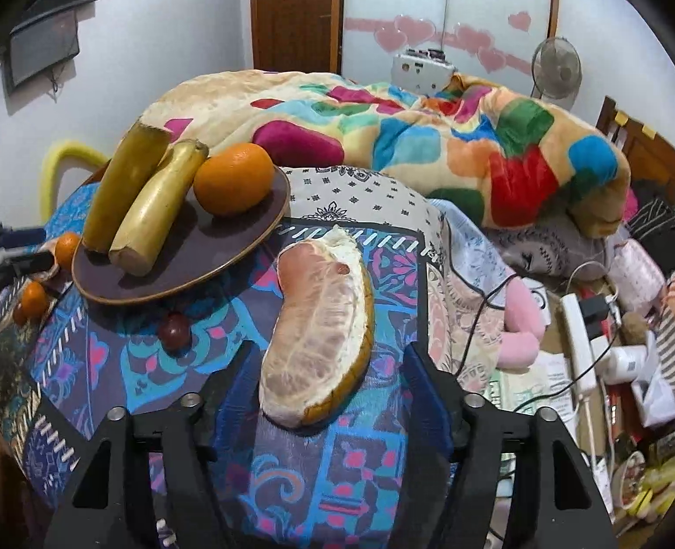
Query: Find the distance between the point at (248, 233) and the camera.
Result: Roughly 0.172 meters from the viewpoint.
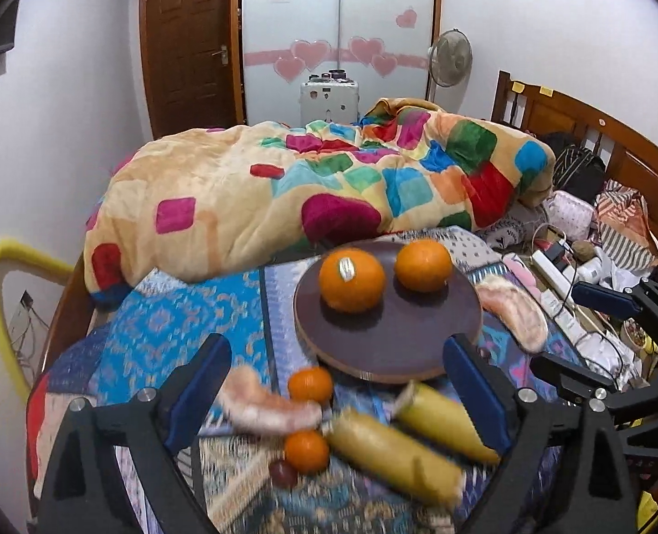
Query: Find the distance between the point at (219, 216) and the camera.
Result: Roughly 0.506 meters from the viewpoint.
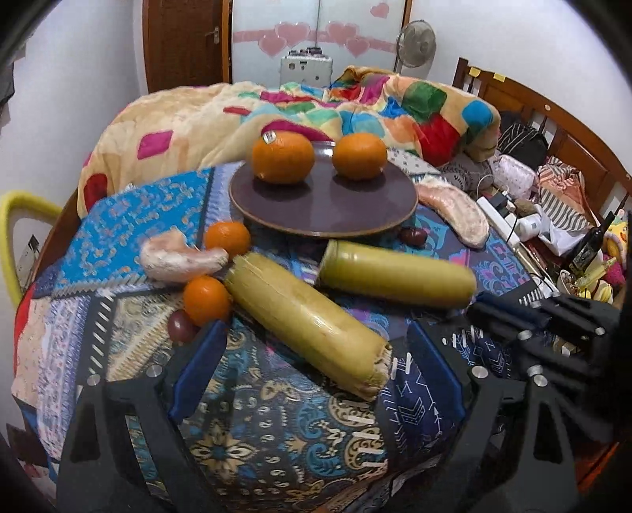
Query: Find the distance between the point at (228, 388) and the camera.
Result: Roughly 0.120 meters from the viewpoint.
